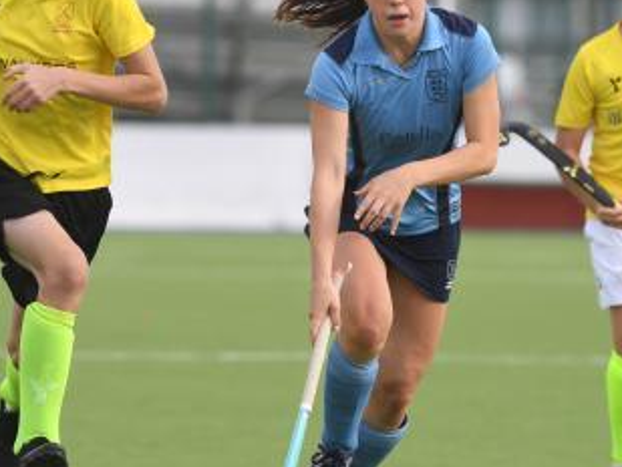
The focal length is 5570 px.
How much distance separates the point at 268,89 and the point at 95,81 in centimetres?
4404

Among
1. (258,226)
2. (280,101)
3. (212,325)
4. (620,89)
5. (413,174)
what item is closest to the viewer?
(413,174)

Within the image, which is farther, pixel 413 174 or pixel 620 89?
pixel 620 89

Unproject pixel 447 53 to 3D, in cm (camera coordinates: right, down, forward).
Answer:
(38, -50, 1547)

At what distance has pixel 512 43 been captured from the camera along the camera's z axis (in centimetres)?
5599

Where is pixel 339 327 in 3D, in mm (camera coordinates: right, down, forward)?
(77, 256, 15273)

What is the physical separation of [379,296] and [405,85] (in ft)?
2.01

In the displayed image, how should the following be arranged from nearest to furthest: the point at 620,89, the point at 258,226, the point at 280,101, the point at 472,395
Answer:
the point at 620,89
the point at 472,395
the point at 258,226
the point at 280,101

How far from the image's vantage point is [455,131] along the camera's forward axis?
1577 cm

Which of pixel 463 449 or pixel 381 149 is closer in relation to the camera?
pixel 381 149

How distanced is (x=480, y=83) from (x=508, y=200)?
3675 centimetres

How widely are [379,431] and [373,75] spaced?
52.7 inches

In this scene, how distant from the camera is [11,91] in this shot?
15573 mm

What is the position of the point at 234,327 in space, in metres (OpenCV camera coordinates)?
(-0.43, 0.53, 31.66)

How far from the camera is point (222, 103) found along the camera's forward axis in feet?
191

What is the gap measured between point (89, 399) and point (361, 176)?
8613mm

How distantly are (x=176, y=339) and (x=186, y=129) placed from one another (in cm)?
1964

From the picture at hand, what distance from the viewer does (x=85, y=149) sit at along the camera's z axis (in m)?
16.6

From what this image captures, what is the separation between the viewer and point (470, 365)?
2784cm

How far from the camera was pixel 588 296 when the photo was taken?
120ft

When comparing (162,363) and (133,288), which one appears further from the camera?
(133,288)

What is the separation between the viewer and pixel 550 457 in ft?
67.5

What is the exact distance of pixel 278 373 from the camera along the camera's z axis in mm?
26642
